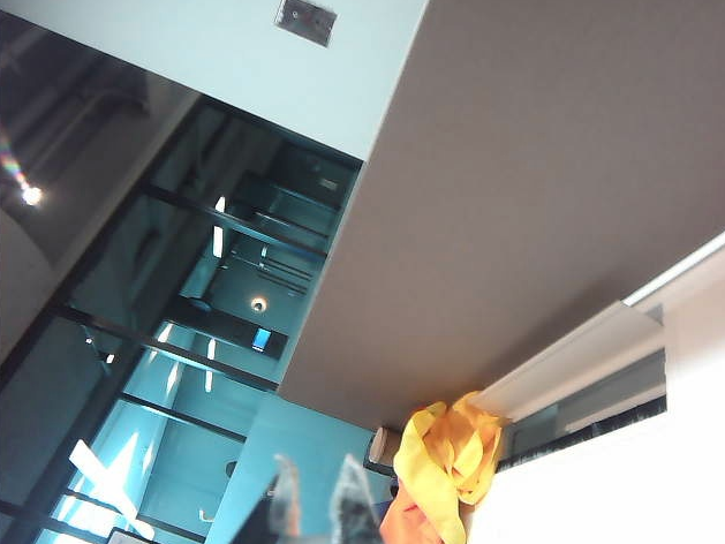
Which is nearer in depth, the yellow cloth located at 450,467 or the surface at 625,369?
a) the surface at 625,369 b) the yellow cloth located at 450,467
a
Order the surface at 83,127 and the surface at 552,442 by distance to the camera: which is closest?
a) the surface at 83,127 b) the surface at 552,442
b
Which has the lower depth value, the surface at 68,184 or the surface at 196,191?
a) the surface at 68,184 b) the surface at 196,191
a
